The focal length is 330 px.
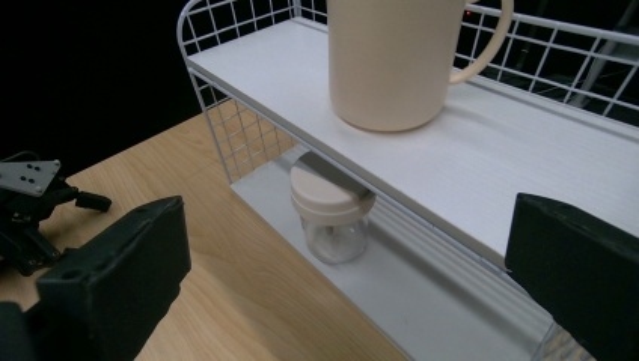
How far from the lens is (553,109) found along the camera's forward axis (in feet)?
0.760

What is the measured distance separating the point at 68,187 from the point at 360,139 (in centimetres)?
42.5

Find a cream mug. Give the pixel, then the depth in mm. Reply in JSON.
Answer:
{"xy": [392, 57], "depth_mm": 183}

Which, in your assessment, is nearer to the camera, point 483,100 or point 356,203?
point 483,100

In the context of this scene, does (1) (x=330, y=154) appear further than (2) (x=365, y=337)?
No

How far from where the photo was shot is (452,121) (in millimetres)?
229

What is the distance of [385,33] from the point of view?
0.176m

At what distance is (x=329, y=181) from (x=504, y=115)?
0.478 ft

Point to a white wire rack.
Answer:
(483, 158)

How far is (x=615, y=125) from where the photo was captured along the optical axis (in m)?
0.215

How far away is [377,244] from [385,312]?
7.9 cm

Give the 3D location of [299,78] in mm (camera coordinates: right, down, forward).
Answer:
(-18, -90, 290)

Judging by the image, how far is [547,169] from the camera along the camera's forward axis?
0.624 feet

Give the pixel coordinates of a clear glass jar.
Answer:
[333, 211]

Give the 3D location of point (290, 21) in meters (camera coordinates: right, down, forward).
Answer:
(-0.035, -0.192, 0.395)

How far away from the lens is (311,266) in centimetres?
38.4

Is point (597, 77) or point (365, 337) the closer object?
point (365, 337)

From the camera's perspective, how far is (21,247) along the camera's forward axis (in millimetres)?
355

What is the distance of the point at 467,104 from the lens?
24.3 centimetres

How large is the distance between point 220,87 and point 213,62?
0.118ft
